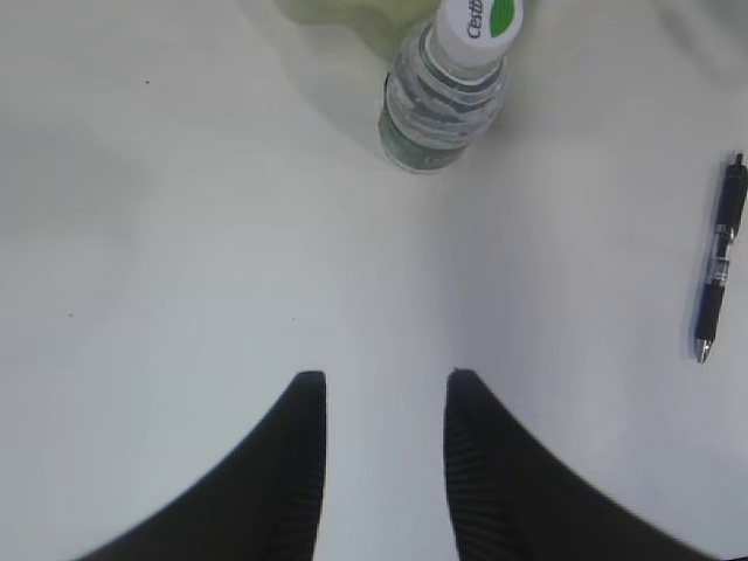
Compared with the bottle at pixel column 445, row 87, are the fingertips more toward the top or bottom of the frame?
The fingertips are closer to the bottom edge than the bottle at pixel column 445, row 87.
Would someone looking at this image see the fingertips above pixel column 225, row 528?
Yes.
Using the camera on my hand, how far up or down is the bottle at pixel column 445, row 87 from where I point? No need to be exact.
Should be 56 mm up.
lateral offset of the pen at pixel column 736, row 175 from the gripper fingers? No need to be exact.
246 mm to the right, approximately.
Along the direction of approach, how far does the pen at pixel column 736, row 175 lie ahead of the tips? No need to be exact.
About 298 mm, forward only.
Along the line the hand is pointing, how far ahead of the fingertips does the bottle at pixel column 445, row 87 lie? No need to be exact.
171 mm forward.
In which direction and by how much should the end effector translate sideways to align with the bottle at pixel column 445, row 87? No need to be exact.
28 mm to the right, more or less.
